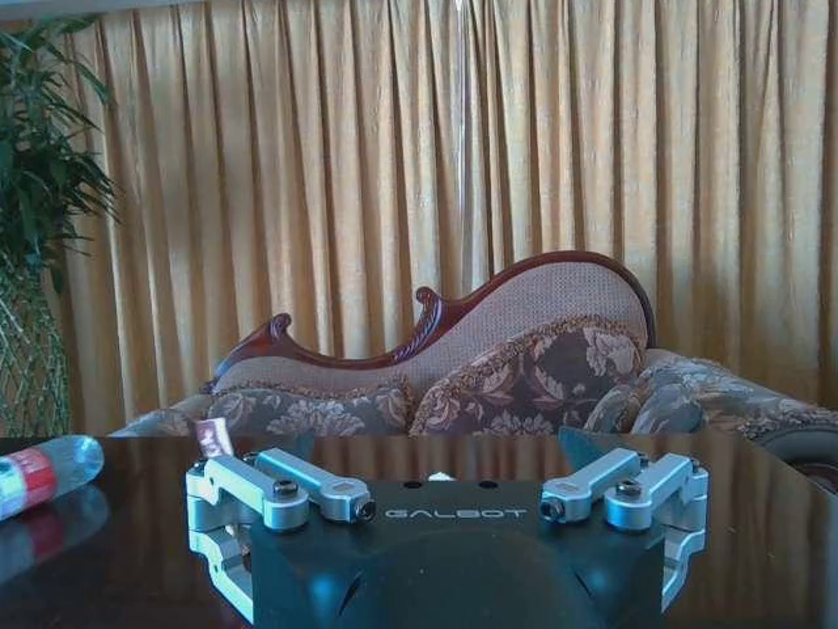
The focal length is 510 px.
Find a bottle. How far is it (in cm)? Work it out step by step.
Location: (36, 475)
Edge pixels: (35, 446), (56, 497)
Size in pixels = sqrt((56 - 35)^2 + (497 - 446)^2) = 55 px
Physical size: about 6.1 cm
Depth = focal length * physical size / size in pixels = 510 * 6.1 / 55 = 56.6 cm
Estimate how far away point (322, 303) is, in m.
2.504
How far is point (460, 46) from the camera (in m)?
2.320
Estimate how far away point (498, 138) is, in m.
2.362
